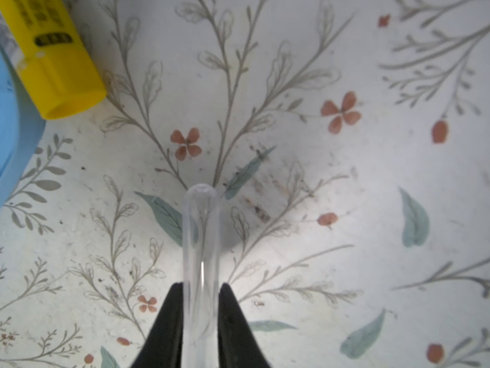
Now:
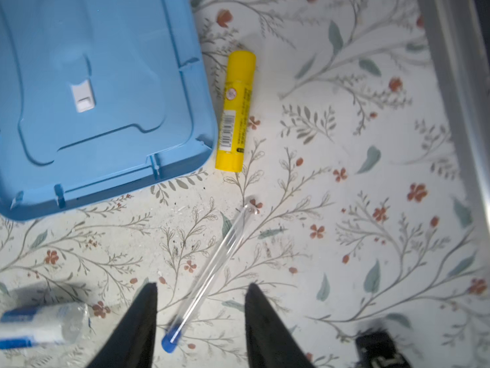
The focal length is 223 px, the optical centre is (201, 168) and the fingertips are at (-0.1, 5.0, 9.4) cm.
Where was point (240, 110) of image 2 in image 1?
out of view
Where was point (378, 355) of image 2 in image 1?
out of view
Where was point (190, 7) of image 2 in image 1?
out of view
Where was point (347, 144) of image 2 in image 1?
out of view
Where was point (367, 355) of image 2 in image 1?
out of view
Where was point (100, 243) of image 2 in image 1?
[15, 332]
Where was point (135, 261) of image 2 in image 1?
[72, 333]
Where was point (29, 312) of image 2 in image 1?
out of view
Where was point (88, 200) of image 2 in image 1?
out of view
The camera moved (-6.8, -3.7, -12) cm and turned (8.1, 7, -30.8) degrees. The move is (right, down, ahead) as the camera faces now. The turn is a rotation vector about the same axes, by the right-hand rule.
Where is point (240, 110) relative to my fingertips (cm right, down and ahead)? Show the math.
In image 1: out of view, so can't triangulate
Depth by eye ≈ 19.0 cm
Right of the camera ≈ 3.4 cm
Down from the camera ≈ -4.7 cm
Offset = (right, down, depth) − fingertips = (3.4, -4.7, 19.0) − (-0.1, 5.0, 9.4) = (3.5, -9.7, 9.6) cm
Between the fingers? no
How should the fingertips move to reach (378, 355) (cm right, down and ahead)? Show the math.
In image 1: out of view, so can't triangulate
Depth by eye ≈ 19.8 cm
Right of the camera ≈ 15.9 cm
Down from the camera ≈ 15.6 cm
Offset = (right, down, depth) − fingertips = (15.9, 15.6, 19.8) − (-0.1, 5.0, 9.4) = (16.0, 10.6, 10.4) cm
Between the fingers? no
